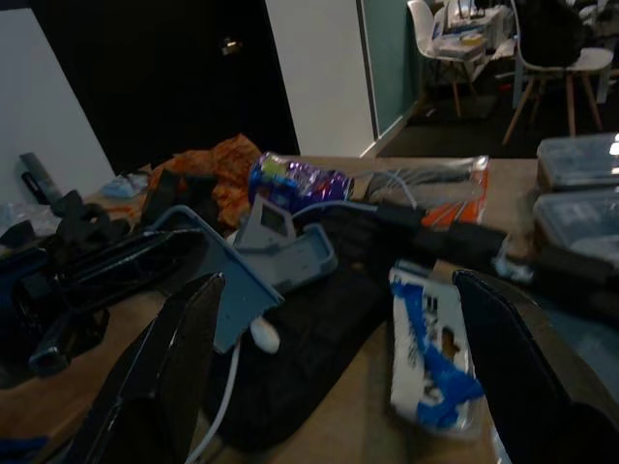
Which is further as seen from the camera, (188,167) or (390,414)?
(188,167)

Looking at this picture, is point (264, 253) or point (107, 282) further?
point (264, 253)

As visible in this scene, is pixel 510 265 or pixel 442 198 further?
pixel 442 198

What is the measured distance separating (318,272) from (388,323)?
0.056m

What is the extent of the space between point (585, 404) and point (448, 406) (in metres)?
0.139

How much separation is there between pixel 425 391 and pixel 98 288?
0.163 m

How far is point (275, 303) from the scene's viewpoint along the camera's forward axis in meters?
0.204

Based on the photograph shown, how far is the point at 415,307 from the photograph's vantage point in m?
0.229

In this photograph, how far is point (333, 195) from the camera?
1.200 ft

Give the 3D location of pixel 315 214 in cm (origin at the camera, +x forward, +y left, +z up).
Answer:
(36.0, -0.7, 1.0)

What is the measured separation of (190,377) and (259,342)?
13.4 centimetres

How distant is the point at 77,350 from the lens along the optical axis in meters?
0.186

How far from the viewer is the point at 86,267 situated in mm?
180

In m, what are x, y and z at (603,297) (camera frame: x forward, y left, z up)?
(0.195, -0.147, -0.036)

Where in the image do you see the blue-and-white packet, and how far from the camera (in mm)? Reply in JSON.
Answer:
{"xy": [426, 346], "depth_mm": 211}

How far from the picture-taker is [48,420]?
0.257 m

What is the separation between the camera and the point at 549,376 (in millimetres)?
66

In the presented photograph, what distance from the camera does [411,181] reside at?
0.382 metres
